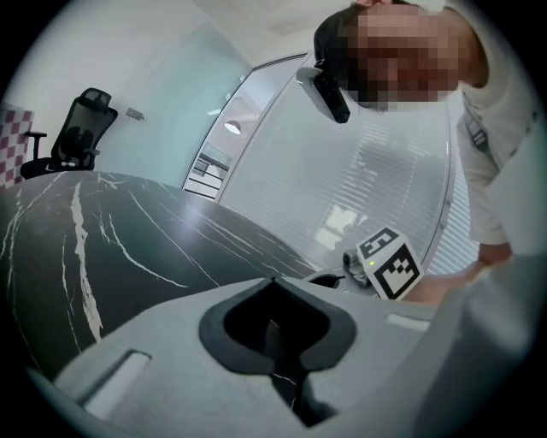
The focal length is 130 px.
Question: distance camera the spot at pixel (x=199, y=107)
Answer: 108.6 cm

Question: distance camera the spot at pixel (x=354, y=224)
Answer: 45.8 cm

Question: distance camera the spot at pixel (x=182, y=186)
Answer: 144.0 cm

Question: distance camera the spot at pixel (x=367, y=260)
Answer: 12.7 cm

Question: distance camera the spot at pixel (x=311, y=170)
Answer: 57.8 cm

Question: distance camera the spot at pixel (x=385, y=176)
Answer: 41.3 cm

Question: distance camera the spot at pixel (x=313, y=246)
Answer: 52.6 cm

